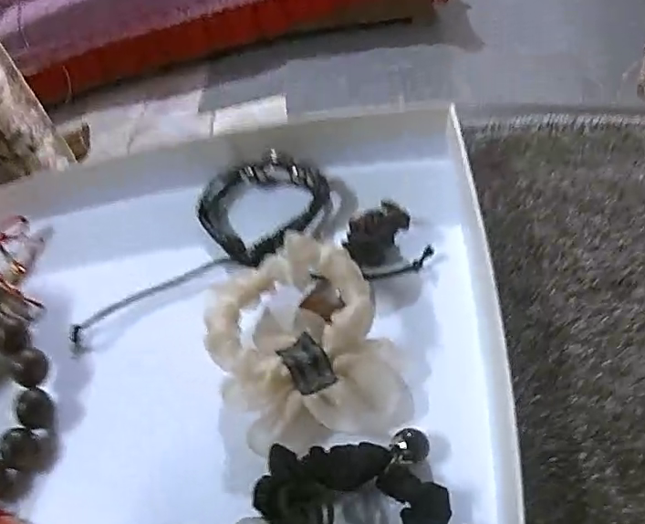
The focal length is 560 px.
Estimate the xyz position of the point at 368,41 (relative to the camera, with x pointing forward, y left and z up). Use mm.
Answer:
(1996, -167, 835)

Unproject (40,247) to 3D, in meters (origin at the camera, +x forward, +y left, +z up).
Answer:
(0.320, 0.173, 0.016)

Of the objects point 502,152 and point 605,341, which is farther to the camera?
point 502,152

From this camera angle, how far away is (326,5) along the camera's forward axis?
1943 mm

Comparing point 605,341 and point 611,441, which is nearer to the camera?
point 611,441

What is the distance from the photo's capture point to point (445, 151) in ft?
0.955

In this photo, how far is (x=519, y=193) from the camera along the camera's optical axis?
0.274 metres

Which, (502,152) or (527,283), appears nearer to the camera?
(527,283)

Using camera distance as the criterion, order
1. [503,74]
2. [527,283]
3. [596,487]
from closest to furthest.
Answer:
[596,487], [527,283], [503,74]

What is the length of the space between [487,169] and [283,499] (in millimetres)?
200

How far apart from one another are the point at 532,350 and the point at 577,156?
0.430ft

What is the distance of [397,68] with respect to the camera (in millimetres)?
1831

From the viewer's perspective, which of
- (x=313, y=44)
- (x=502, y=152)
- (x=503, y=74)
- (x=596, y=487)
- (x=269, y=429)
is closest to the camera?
(x=596, y=487)

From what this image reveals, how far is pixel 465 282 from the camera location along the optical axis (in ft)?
0.792

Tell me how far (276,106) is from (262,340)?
1.657 metres

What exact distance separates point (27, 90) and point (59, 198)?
4.508ft

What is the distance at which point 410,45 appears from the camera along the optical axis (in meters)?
1.931

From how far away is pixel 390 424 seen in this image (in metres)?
0.205

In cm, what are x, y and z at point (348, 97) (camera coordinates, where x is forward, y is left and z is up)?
(175.2, -8.0, 53.2)

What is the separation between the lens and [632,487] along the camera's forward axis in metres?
0.171

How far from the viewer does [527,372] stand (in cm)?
21.0

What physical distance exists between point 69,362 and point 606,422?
0.244m

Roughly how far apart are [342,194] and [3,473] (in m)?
0.213
